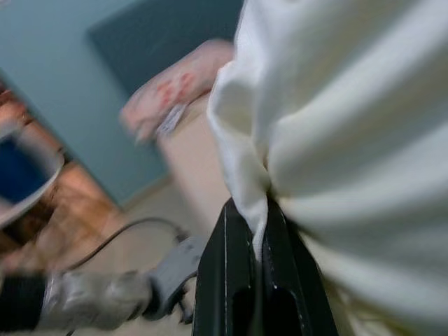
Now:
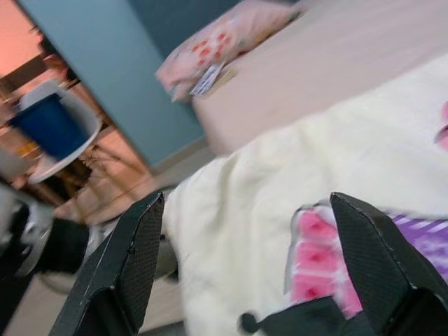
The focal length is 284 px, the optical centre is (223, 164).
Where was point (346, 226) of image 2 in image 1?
on the gripper
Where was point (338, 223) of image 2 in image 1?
on the gripper
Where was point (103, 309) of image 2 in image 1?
on the gripper
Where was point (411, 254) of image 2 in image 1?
on the gripper
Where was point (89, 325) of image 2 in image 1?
on the gripper
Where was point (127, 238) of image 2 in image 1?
on the gripper
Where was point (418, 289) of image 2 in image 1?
on the gripper
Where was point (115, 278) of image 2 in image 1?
on the gripper
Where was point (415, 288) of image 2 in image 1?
on the gripper
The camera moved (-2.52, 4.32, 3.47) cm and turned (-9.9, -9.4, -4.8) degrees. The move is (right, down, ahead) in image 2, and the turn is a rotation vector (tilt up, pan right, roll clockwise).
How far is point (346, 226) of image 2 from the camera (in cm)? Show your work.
In image 1: it moves with the camera, so can't triangulate
Estimated depth ≈ 10.2 cm
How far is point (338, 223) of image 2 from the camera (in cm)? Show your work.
In image 1: it moves with the camera, so can't triangulate
Estimated depth ≈ 11.0 cm
